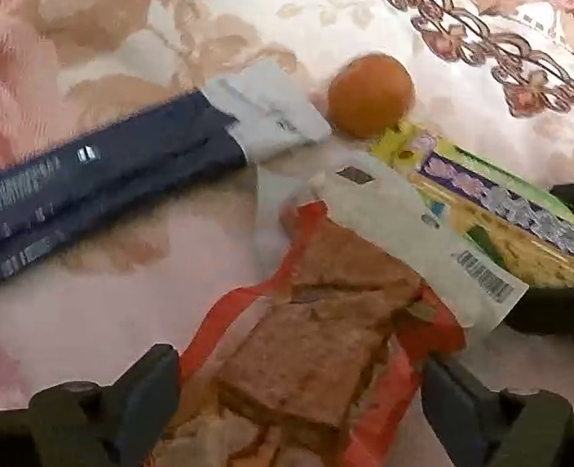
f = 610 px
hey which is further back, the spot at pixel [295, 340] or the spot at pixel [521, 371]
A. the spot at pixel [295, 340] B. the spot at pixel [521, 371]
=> B. the spot at pixel [521, 371]
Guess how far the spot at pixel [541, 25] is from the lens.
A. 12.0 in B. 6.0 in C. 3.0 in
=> A. 12.0 in
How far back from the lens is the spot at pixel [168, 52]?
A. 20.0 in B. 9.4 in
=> B. 9.4 in
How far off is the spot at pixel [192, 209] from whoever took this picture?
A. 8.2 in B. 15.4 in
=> A. 8.2 in
